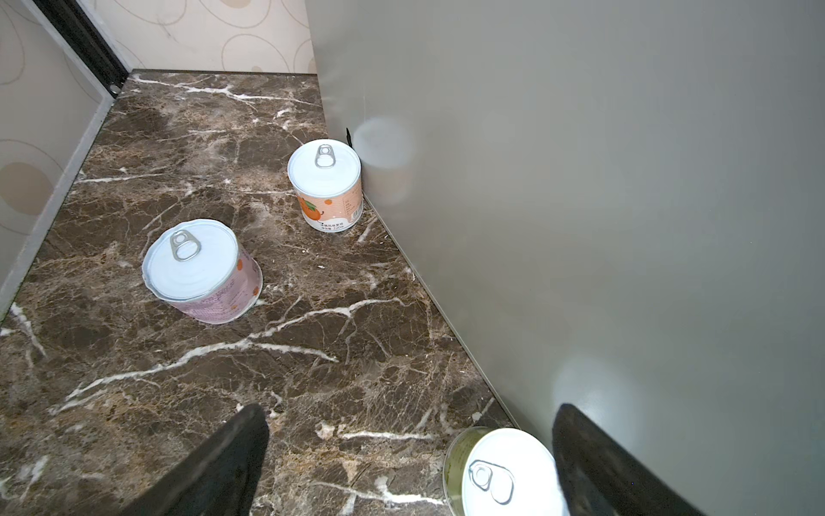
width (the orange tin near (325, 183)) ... 6.7 cm
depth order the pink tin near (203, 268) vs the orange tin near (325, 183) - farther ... the orange tin
